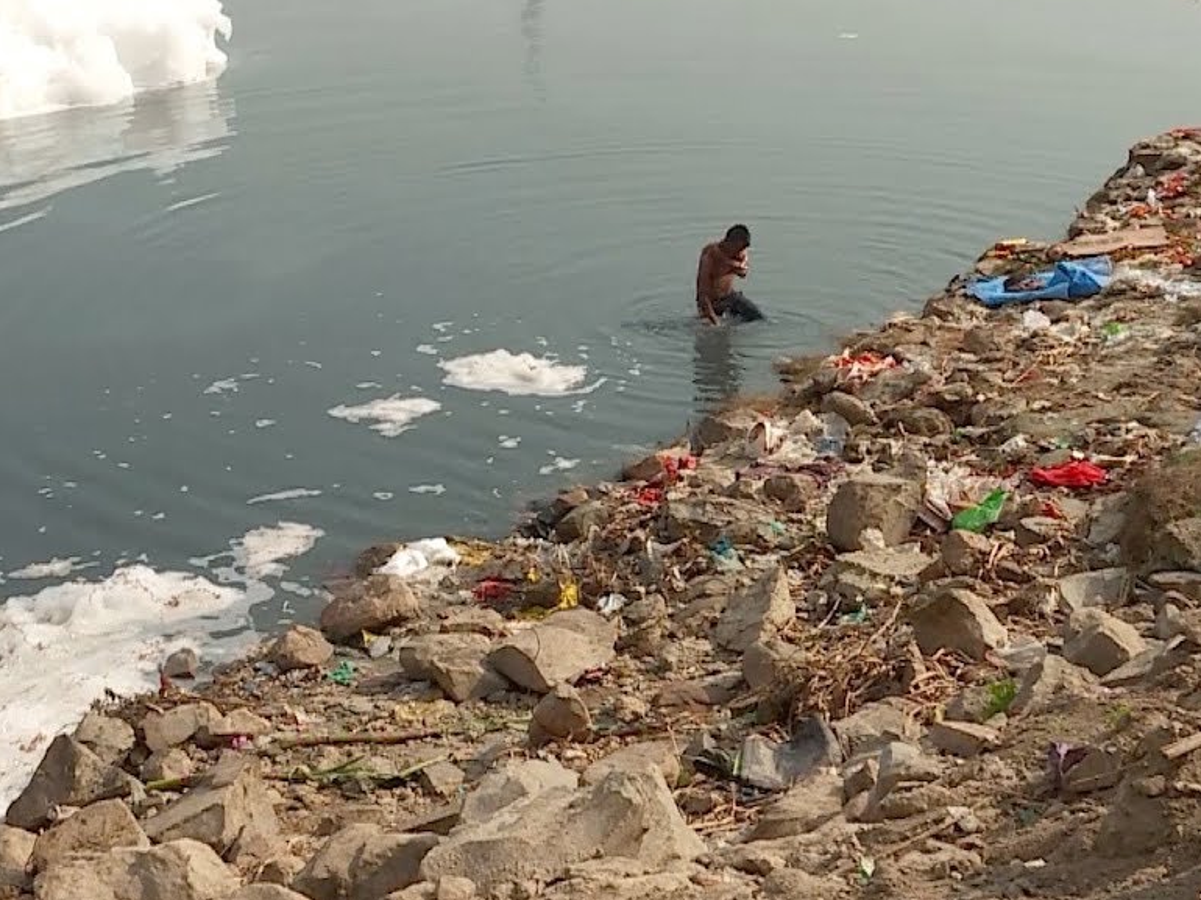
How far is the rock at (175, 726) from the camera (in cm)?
775.0
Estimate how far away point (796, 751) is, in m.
6.37
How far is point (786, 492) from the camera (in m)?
9.47
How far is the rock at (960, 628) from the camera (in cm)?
696.1
